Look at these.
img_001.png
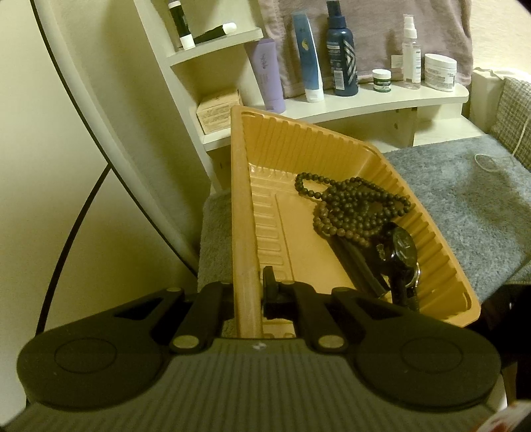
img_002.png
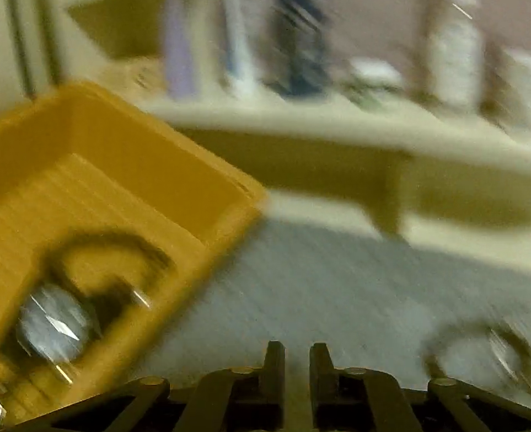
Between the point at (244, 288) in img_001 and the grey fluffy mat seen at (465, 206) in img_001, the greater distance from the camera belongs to the grey fluffy mat seen at (465, 206) in img_001.
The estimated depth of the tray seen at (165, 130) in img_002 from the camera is 31.8 centimeters.
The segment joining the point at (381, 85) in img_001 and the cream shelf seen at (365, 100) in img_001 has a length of 4.8 centimeters.
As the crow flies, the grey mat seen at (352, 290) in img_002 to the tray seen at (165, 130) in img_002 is 18.9 centimeters.
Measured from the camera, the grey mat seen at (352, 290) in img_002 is 26.5 centimeters away.
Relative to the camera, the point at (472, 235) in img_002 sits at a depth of 31.4 centimeters.
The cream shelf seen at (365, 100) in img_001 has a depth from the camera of 30.6 centimeters.
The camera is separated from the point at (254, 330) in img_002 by 24.5 centimeters.
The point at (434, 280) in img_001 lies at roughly 17.8 centimeters from the camera.
